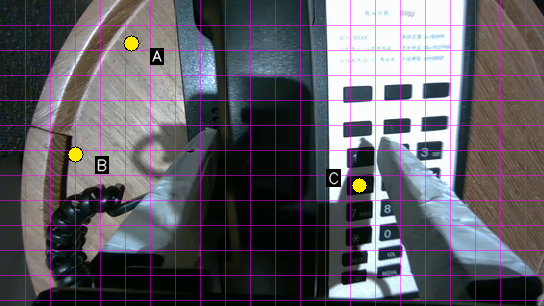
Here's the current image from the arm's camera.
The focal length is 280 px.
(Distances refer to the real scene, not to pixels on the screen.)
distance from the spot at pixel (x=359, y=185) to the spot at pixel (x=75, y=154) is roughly 16 centimeters
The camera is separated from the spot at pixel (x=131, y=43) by 16 centimeters.
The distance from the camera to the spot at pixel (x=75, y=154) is 16 centimeters.
